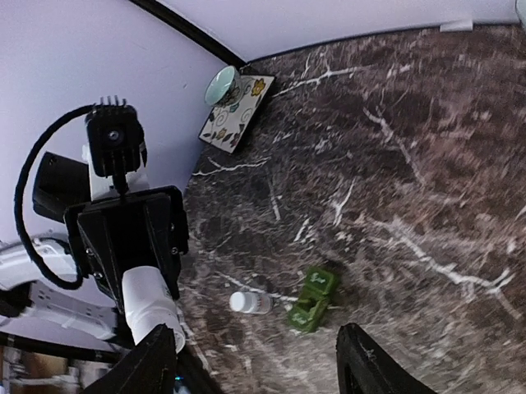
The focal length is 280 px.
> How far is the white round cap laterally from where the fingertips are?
left 2.5 centimetres
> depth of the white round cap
38.5 centimetres
